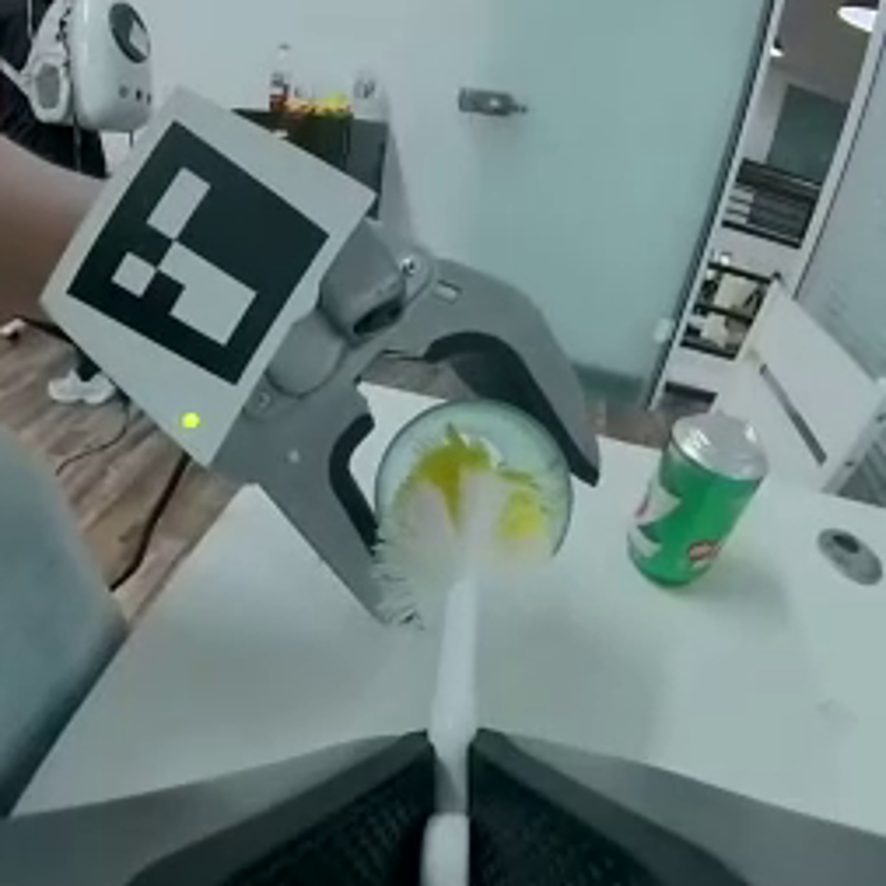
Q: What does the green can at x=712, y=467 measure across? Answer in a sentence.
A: I'd estimate 6cm.
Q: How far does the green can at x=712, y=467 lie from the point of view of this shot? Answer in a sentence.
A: Its depth is about 30cm.
